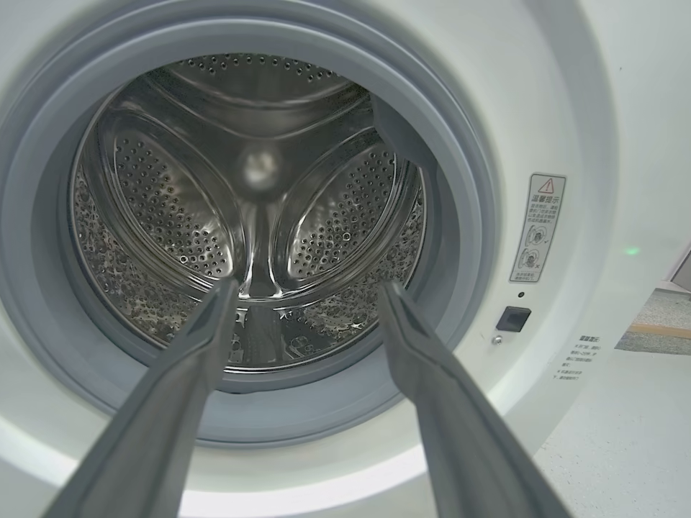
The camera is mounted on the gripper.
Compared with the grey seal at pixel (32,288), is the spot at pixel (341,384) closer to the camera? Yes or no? No
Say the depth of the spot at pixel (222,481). Approximately 32.4 centimetres
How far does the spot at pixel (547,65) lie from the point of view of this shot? Approximately 18.7 centimetres
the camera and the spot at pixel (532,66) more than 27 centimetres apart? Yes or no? No
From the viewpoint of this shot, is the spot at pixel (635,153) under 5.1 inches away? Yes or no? No
